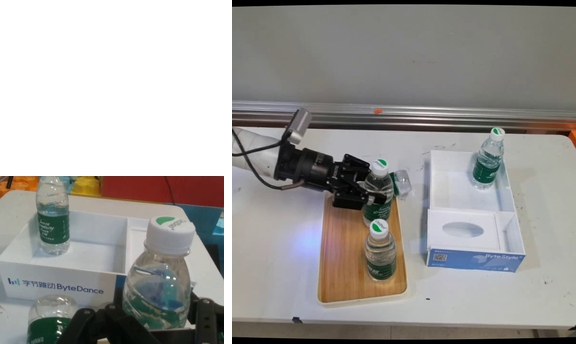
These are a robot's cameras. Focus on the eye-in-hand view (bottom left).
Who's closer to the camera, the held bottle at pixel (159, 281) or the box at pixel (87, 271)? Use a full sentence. Between the held bottle at pixel (159, 281) and the box at pixel (87, 271), the one more in the foreground is the held bottle.
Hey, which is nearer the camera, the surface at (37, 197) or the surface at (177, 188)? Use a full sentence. Of the surface at (37, 197) and the surface at (177, 188), the one in front from the camera's view is the surface at (37, 197).
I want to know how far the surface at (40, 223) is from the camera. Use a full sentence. The surface at (40, 223) sits 414 millimetres from the camera.
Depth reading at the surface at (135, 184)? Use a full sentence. The estimated depth of the surface at (135, 184) from the camera is 975 millimetres.
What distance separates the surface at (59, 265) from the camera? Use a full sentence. The z-distance from the camera to the surface at (59, 265) is 435 millimetres.
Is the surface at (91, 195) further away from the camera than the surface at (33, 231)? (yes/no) yes
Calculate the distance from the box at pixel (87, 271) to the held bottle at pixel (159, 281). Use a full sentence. The held bottle at pixel (159, 281) lies at a distance from the box at pixel (87, 271) of about 178 millimetres.
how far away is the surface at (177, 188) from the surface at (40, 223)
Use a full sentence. Going straight from the surface at (40, 223) to the surface at (177, 188) covers 764 millimetres.
